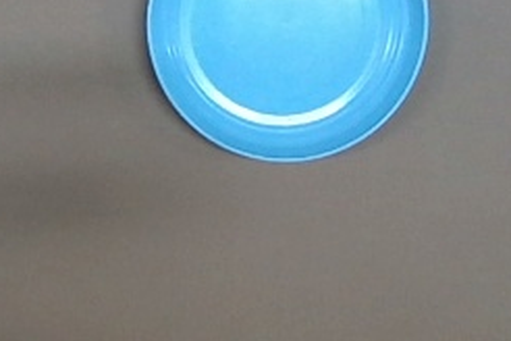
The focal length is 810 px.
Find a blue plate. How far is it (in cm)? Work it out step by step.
Position in the image: (289, 17)
Opposite edges: (148, 21), (428, 21)
Apparent span = 428 - 148 = 280 px
True span ≈ 19.8 cm
Distance from the camera = focal length · true span / apparent span = 810 · 19.8 / 280 = 57.3 cm
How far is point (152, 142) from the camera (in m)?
0.606
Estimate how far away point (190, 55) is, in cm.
58.8
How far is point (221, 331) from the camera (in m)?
0.628
